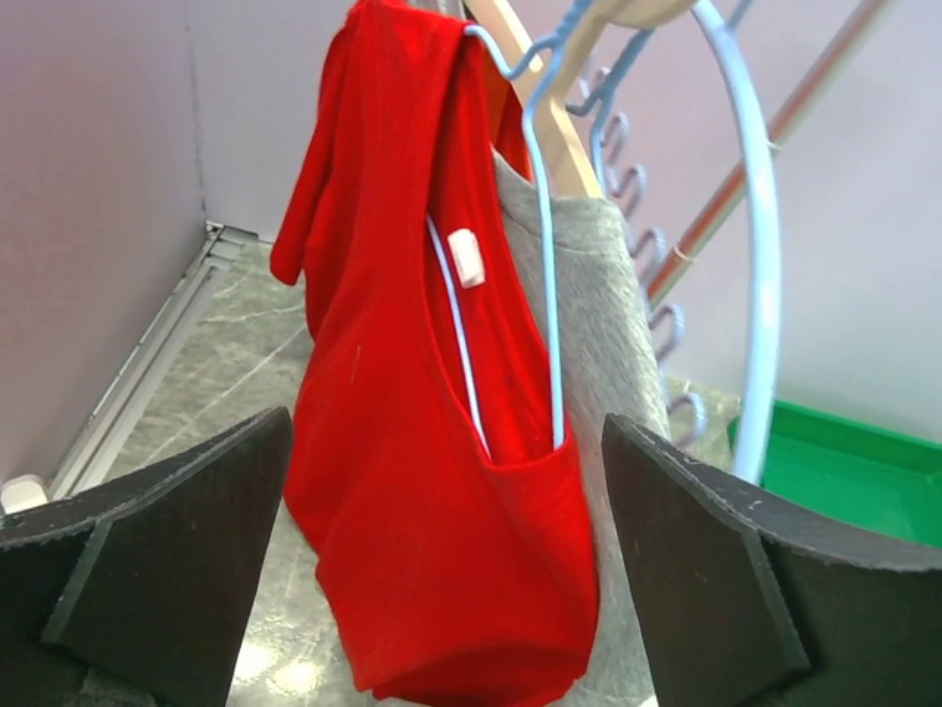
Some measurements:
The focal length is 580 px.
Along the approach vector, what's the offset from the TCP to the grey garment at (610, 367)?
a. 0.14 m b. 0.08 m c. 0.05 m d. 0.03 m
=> c
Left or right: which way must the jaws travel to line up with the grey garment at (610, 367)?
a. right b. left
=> a
